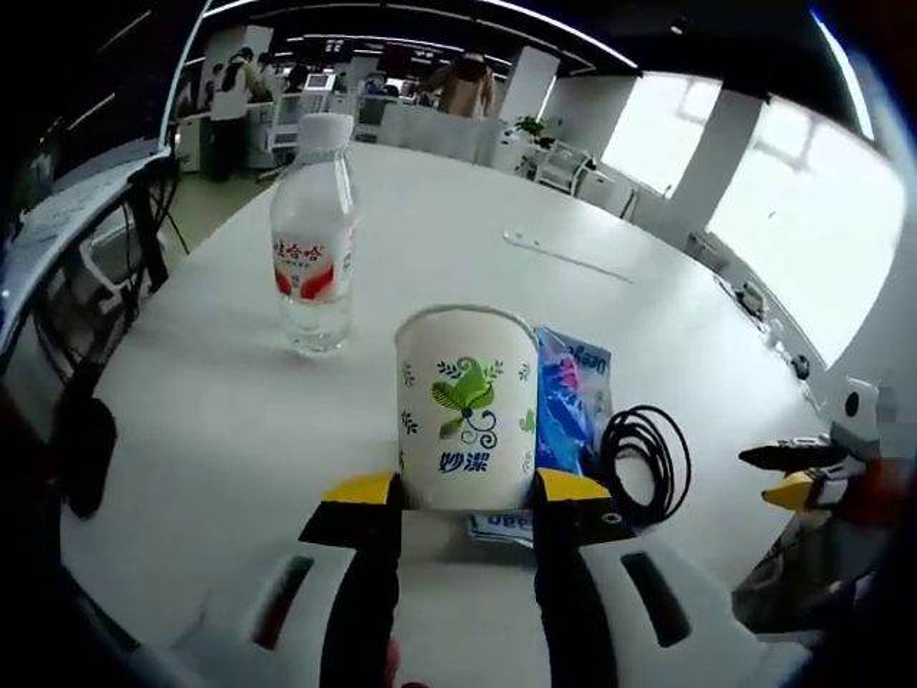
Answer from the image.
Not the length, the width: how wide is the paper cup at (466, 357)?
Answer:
5.1cm
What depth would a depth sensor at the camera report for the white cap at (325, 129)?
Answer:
11.6cm
